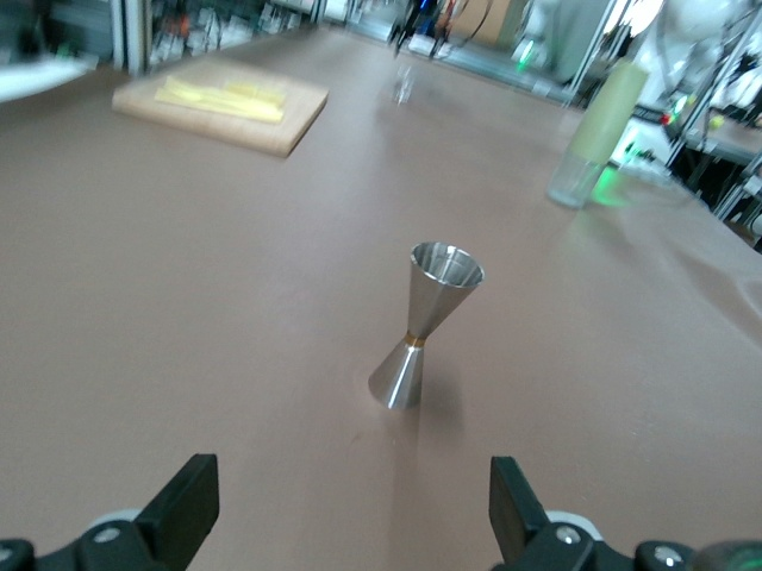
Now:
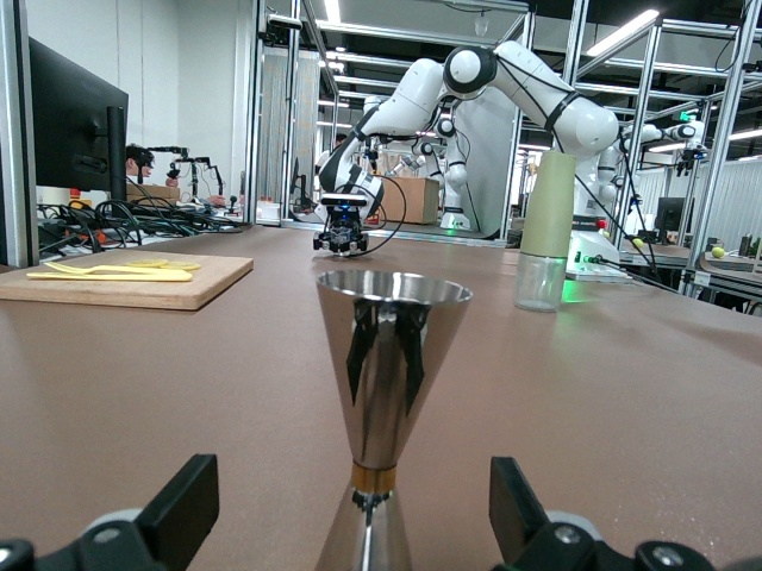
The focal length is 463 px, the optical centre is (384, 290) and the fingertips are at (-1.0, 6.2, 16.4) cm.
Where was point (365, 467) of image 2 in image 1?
[412, 335]
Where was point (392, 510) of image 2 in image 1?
[420, 356]
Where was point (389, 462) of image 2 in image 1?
[424, 335]
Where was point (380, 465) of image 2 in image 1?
[419, 335]
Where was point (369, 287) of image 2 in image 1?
[433, 265]
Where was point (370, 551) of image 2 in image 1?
[403, 375]
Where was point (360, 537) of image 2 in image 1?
[401, 366]
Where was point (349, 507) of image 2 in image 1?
[400, 349]
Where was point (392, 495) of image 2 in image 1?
[421, 349]
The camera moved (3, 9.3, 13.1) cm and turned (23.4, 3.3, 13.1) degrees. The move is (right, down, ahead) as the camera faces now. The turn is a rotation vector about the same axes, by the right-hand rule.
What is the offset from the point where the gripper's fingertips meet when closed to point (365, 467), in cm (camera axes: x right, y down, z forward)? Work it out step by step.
Same point in image 1: (412, 335)
Lens distortion: small
Without the rotation = (412, 335) rotated by (-23.4, -3.3, -13.1) degrees = (422, 538)
Parallax in y = 538 − 467 = 71 px
Pixels from centre = 538 − 290 = 248 px
Depth = (focal length × move down − pixels from centre × move ahead) / parallax = (463 × 9.3 − 248 × 13.1) / 71 = (4305.9 − 3248.8) / 71 = 1057.1 / 71 = 14.9 cm
Right of the camera = (x − centre x) × depth / focal length = (365 − 384) × 14.9 / 463 = -0.6 cm
Down from the camera = (y − centre y) × depth / focal length = (467 − 290) × 14.9 / 463 = 5.7 cm
Offset = (right, down, depth) − fingertips = (-0.6, 5.7, 14.9) − (-1.0, 6.2, 16.4) = (0.4, -0.5, -1.5) cm
Would closing now pinch that exact spot? yes
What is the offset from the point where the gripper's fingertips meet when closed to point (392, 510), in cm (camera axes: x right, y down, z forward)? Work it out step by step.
Same point in image 1: (420, 356)
Lens distortion: too large to triangulate
Depth by eye ≈ 15.7 cm
Right of the camera = (x − centre x) × depth / focal length = (392 − 384) × 15.7 / 463 = 0.3 cm
Down from the camera = (y − centre y) × depth / focal length = (510 − 290) × 15.7 / 463 = 7.5 cm
Offset = (right, down, depth) − fingertips = (0.3, 7.5, 15.7) − (-1.0, 6.2, 16.4) = (1.3, 1.3, -0.7) cm
Would closing now pinch that exact spot? maybe
